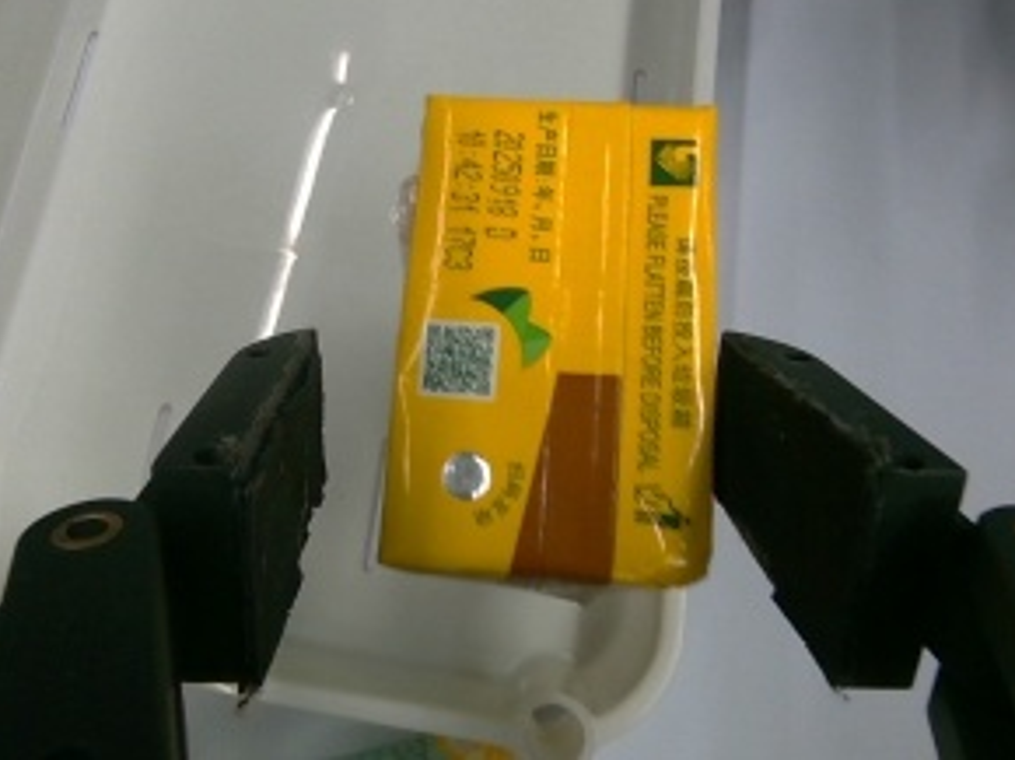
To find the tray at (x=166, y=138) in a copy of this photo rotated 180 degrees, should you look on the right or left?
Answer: right
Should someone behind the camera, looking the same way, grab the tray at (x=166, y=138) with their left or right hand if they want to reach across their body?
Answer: right
